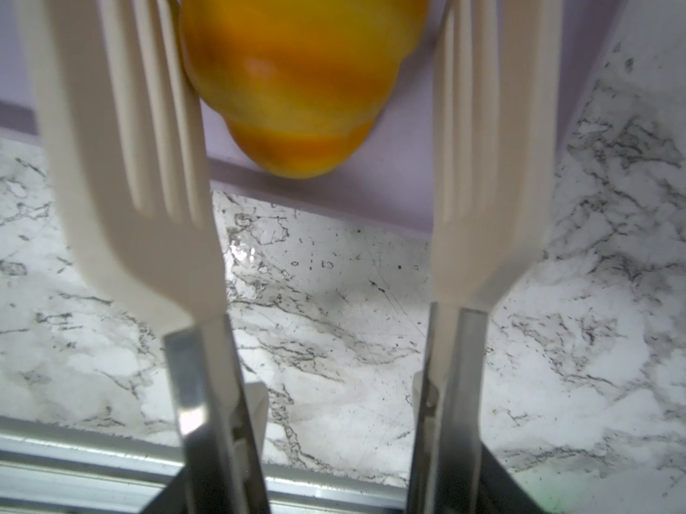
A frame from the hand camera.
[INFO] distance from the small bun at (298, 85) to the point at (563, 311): 16.5 centimetres
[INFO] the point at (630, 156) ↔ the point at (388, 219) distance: 11.6 centimetres
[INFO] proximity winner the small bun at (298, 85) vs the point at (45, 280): The small bun at (298, 85)
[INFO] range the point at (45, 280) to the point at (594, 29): 22.5 centimetres
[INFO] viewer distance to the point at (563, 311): 15.1 centimetres
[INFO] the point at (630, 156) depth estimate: 12.6 centimetres
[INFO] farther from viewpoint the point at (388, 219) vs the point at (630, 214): The point at (630, 214)
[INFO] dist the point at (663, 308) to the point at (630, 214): 6.4 centimetres
